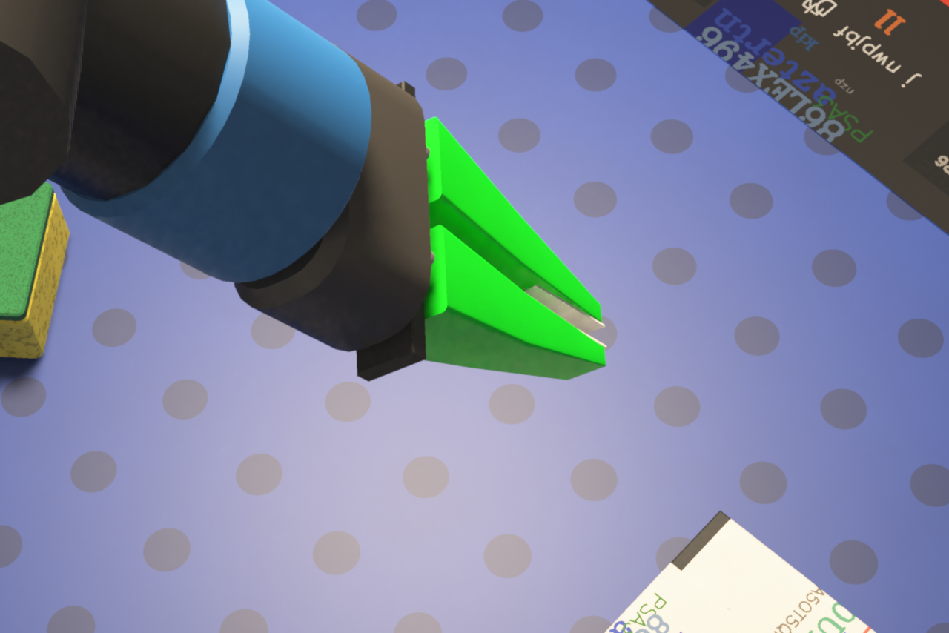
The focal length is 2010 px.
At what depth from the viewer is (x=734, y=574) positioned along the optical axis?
0.815m

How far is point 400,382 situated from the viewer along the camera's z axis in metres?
0.907

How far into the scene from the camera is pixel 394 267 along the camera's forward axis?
531mm

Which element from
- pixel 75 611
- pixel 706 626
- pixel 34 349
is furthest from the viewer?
pixel 34 349

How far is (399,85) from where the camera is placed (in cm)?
58.3

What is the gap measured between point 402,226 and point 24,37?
0.493 feet

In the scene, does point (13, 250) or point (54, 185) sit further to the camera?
point (54, 185)

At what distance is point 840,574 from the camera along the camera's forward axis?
33.59 inches

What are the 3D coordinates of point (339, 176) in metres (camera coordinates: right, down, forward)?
(-0.034, -0.035, 0.507)

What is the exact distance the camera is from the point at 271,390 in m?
0.908

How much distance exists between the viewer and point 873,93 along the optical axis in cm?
182.7

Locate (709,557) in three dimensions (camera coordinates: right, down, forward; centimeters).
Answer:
(9.6, 9.8, 81.9)

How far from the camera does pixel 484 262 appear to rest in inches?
22.77

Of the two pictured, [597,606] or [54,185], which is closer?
[597,606]

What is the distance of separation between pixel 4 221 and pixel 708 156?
13.03 inches

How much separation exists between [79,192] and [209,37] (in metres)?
0.053

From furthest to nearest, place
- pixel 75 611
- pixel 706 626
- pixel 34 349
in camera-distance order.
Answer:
pixel 34 349 → pixel 75 611 → pixel 706 626

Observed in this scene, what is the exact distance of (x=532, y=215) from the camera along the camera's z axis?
951mm

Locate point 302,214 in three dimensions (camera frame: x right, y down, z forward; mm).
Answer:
(-43, -26, 505)

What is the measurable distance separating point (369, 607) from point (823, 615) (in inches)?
7.49

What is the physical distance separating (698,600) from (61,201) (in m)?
0.368

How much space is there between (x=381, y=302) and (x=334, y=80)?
0.061m

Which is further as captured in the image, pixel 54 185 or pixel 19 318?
pixel 54 185
